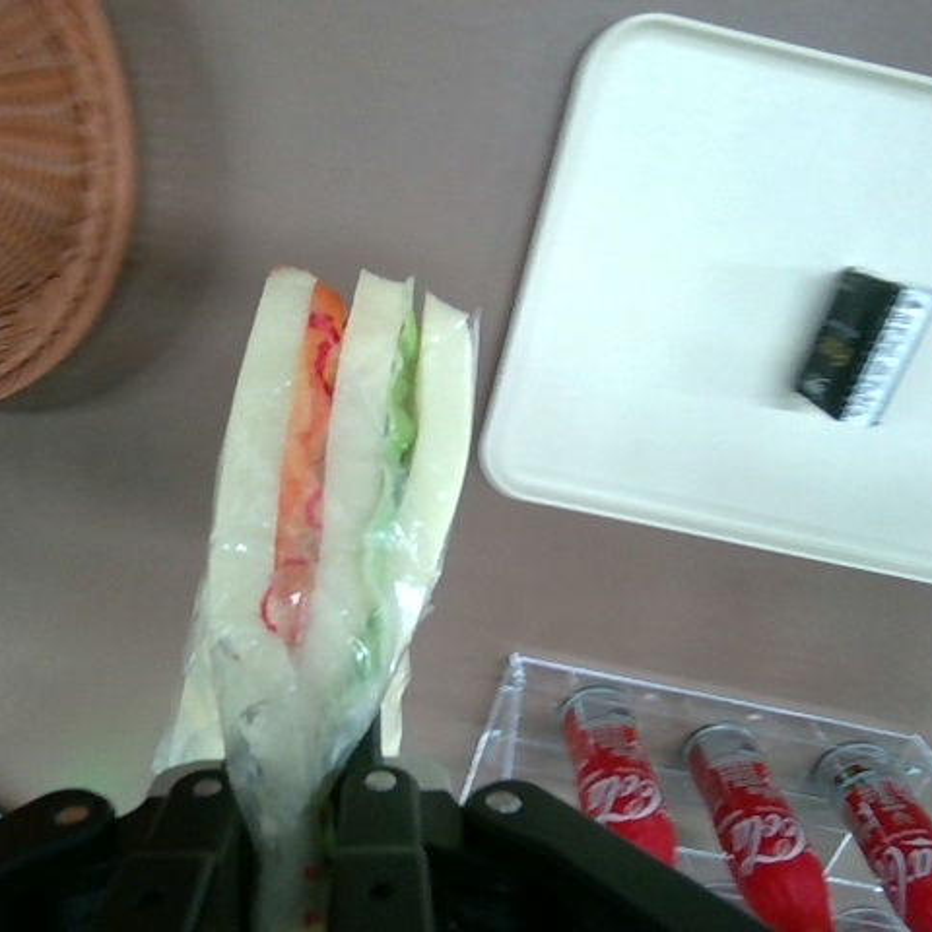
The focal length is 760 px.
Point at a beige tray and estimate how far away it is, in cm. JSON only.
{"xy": [715, 292], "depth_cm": 42.3}
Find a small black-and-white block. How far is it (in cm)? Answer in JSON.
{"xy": [865, 346], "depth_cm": 38.3}
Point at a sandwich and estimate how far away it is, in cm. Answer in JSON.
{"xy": [334, 527], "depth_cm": 16.7}
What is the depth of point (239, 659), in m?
0.152
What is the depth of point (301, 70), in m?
0.389
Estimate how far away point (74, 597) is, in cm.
52.9
